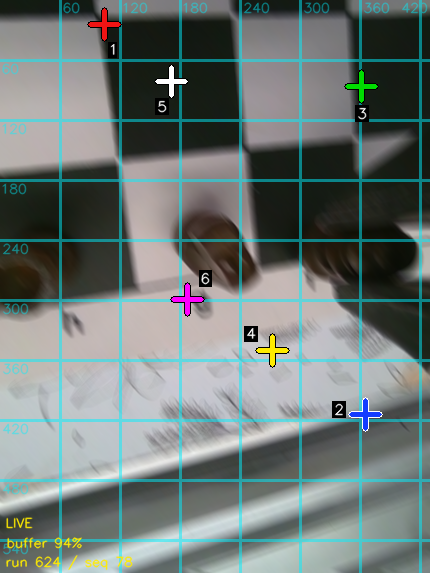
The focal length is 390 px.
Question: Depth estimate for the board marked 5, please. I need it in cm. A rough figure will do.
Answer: 10

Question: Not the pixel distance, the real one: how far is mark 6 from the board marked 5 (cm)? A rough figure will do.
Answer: 6

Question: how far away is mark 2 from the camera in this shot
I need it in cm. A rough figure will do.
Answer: 15

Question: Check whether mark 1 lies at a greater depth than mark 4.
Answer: no

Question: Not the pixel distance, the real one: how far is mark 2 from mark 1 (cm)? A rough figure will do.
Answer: 16

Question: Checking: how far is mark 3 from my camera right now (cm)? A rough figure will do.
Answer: 12

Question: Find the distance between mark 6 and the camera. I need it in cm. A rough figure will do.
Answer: 12

